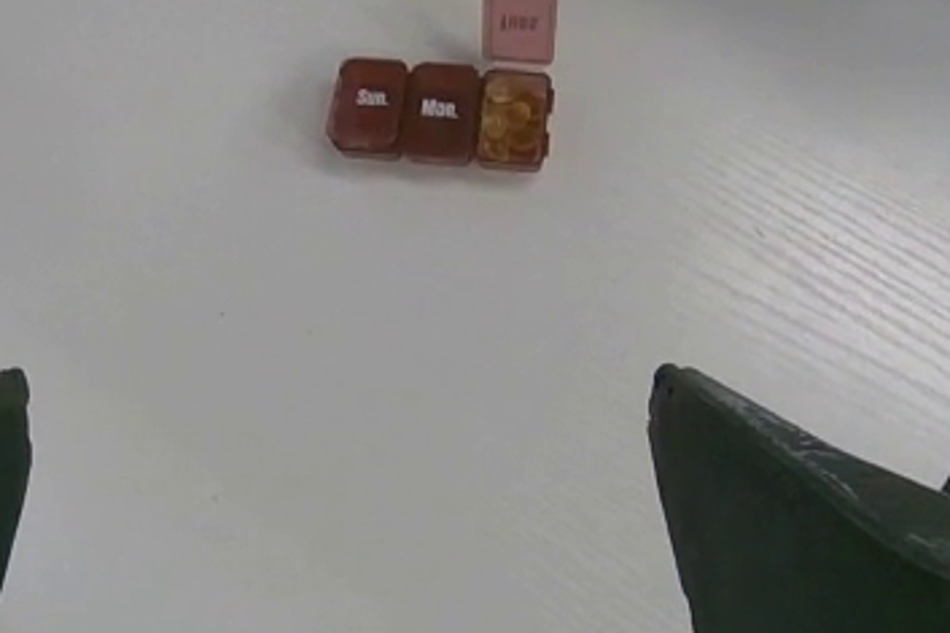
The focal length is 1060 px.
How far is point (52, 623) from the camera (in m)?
0.43
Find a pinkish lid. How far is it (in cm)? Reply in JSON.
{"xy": [520, 4], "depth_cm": 39.4}
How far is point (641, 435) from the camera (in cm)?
39.9
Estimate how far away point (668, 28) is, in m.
0.43
